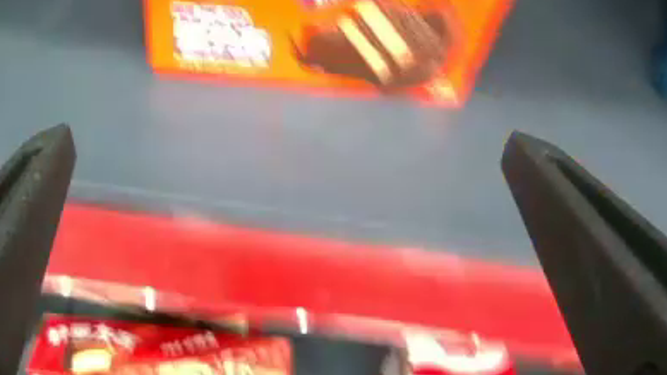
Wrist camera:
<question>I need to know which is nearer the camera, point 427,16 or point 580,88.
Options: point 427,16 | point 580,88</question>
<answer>point 427,16</answer>
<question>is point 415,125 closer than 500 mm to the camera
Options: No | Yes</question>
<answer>Yes</answer>
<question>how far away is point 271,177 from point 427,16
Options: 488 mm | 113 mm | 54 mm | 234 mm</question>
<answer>113 mm</answer>
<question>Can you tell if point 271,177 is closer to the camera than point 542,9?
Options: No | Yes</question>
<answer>Yes</answer>
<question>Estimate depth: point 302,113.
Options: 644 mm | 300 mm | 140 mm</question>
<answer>300 mm</answer>
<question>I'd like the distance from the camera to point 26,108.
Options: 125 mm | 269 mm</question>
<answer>269 mm</answer>
